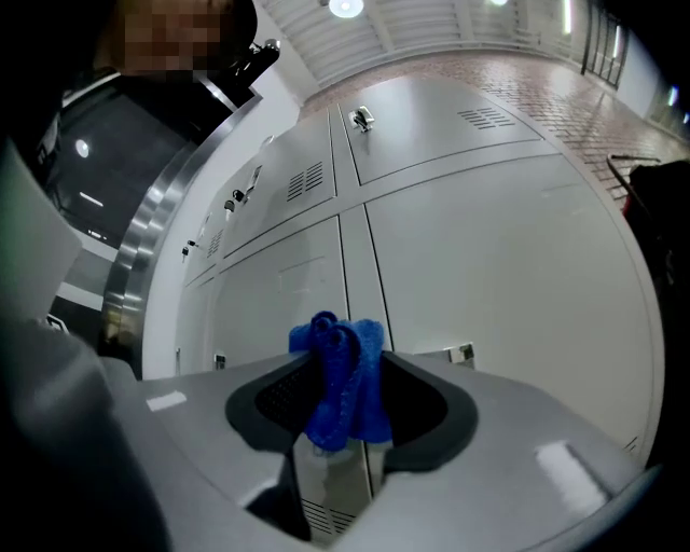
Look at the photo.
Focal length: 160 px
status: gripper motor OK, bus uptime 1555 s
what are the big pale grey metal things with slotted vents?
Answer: Metal cabinets or lockers
Which sits in front relative to the camera, the surface at <305, 218> or the surface at <356, 352>? Return JSON.
Answer: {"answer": "surface at <356, 352>"}
Estimate depth: the blue cloth at <343, 377>. Give it in cm. Return JSON.
Answer: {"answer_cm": 9.3}
Okay, the surface at <375, 312> versus the surface at <275, 297>: which one's closer to the camera? Return JSON.
Answer: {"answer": "surface at <375, 312>"}
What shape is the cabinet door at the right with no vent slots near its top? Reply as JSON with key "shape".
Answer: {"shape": "rectangular"}
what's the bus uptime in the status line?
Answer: 1555 s
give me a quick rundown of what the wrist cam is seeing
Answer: A fisheye view facing a bank of light grey metal cabinets with vents and latches, some with keys hanging from them. The gripper is holding a bunched-up blue cloth in front of the doors. There's a brick-patterned surface at the upper right and a person partly in view at the top left, face pixelated.
